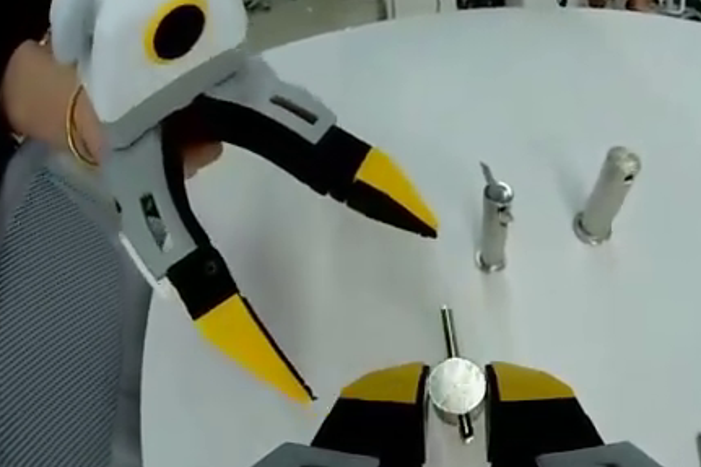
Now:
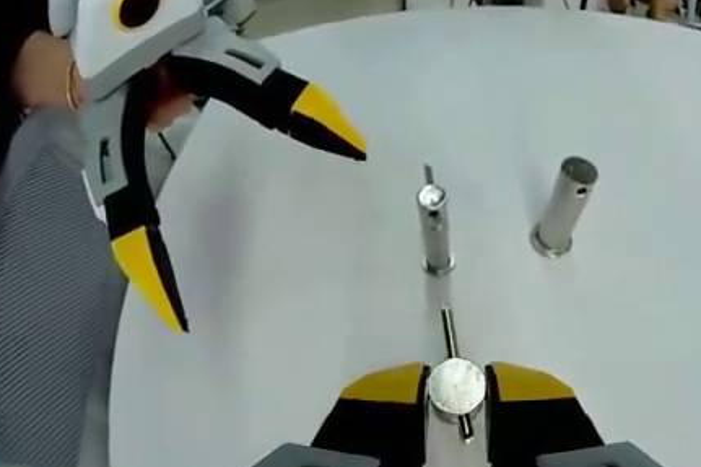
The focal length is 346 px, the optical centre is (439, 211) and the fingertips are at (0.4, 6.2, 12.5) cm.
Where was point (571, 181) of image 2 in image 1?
[618, 169]
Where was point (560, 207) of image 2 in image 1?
[604, 195]
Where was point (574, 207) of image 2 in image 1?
[619, 194]
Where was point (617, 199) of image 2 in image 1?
[644, 186]
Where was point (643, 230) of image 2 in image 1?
[672, 213]
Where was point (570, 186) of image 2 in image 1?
[616, 174]
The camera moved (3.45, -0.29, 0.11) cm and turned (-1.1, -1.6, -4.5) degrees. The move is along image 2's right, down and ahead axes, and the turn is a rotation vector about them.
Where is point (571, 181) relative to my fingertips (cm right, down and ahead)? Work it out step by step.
Match in image 1: (618, 169)
Lens distortion: too large to triangulate
Estimated depth ~ 15.4 cm
Right of the camera ~ 6.2 cm
Down from the camera ~ -1.4 cm
From the fingertips = (right, down, depth) - fingertips = (6.2, -1.4, 15.4) - (0.4, 6.2, 12.5) = (5.8, -7.6, 2.9) cm
Would closing now pinch that exact spot? no
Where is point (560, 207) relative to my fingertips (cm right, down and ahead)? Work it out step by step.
Match in image 1: (604, 195)
Lens distortion: too large to triangulate
Estimated depth ~ 17.0 cm
Right of the camera ~ 6.2 cm
Down from the camera ~ -0.2 cm
From the fingertips = (right, down, depth) - fingertips = (6.2, -0.2, 17.0) - (0.4, 6.2, 12.5) = (5.8, -6.4, 4.5) cm
Would closing now pinch that exact spot? no
